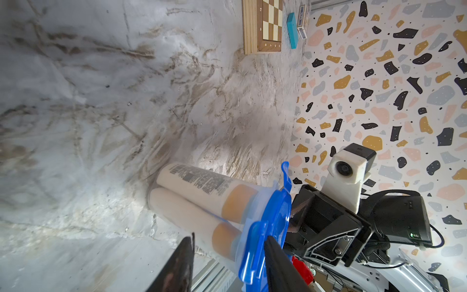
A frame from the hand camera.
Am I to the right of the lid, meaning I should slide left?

no

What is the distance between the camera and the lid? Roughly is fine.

5 inches

